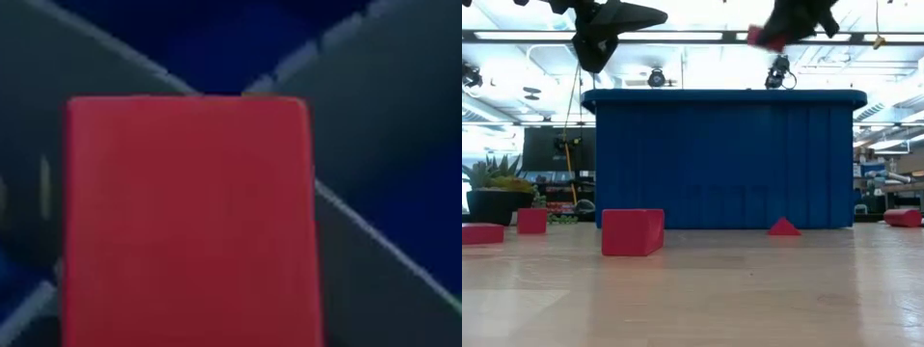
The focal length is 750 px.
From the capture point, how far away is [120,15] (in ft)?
1.731

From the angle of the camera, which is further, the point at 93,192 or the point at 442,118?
the point at 442,118

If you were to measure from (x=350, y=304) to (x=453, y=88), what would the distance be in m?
0.251

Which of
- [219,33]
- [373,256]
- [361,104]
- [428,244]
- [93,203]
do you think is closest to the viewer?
[93,203]

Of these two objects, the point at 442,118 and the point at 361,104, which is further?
the point at 442,118

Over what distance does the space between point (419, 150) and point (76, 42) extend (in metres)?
0.283

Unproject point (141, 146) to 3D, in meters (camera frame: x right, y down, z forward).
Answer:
(-0.011, -0.003, 0.094)

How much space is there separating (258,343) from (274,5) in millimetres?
577

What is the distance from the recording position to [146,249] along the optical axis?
89 millimetres

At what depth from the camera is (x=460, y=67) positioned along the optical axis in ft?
1.517

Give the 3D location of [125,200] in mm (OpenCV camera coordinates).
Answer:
(-13, 3, 91)

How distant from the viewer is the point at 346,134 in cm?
40.3

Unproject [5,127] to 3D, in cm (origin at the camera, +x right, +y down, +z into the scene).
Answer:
(-11.1, -2.3, 35.9)

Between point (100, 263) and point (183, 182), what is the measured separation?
1.4cm

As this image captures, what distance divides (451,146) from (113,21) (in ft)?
0.832

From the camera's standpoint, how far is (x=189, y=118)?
0.096 metres

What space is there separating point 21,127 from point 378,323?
0.190m

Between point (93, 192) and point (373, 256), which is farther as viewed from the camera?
point (373, 256)

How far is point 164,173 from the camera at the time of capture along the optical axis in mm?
93

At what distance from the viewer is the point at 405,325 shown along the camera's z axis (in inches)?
9.99

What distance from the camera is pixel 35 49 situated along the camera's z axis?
1.052 ft

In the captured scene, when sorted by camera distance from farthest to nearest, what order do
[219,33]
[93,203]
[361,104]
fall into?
[219,33]
[361,104]
[93,203]

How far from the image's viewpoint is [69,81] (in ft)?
1.049
